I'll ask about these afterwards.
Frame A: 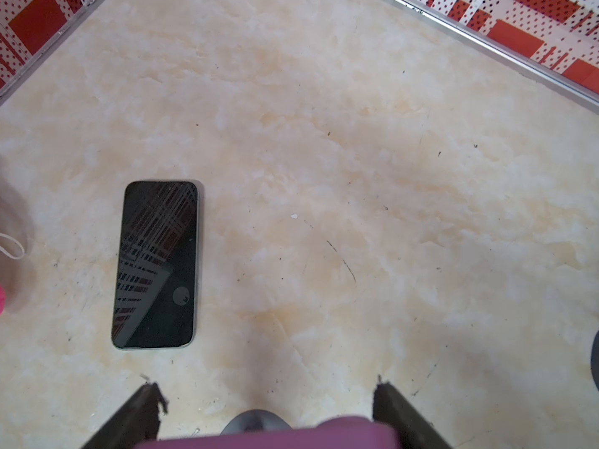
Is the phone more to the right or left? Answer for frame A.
Left.
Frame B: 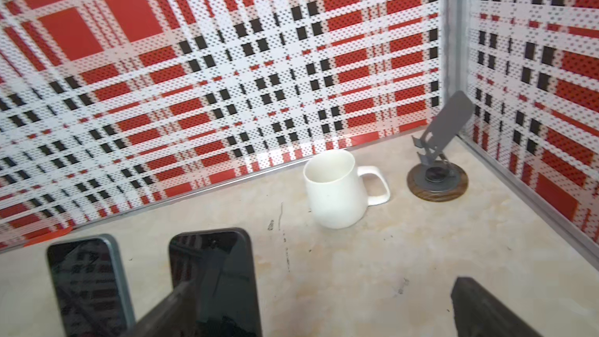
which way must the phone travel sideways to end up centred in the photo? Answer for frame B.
Right.
